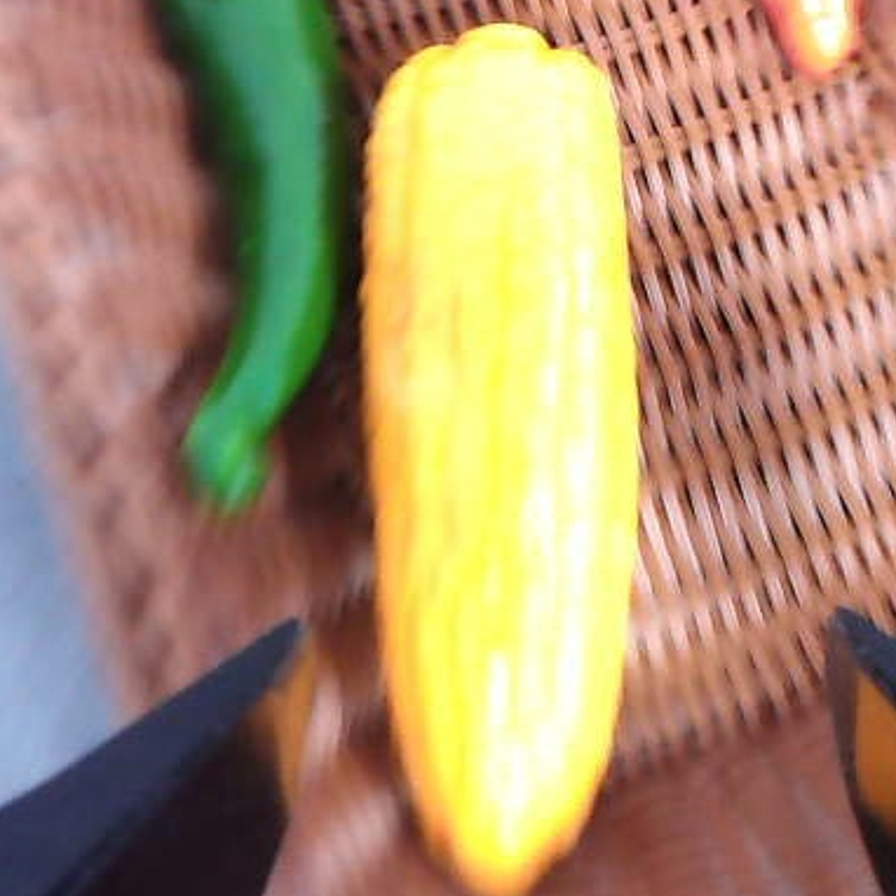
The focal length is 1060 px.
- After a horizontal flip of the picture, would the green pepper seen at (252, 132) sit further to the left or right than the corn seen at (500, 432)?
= right
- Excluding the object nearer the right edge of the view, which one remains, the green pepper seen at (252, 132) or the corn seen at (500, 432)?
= the green pepper
